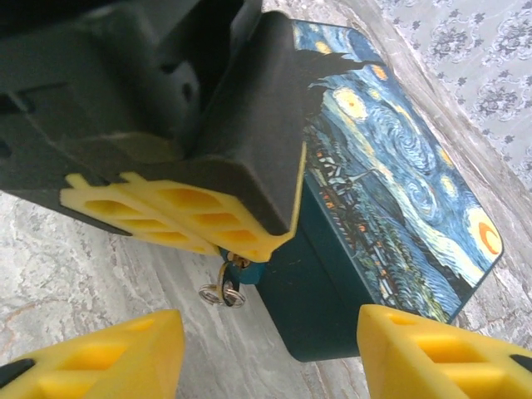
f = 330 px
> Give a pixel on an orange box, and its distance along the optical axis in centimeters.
The camera can't see the orange box from here.
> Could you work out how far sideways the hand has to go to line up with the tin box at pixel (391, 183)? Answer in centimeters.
About 6.0 centimetres right.
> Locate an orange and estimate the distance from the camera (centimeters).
I can't find the orange in this picture.
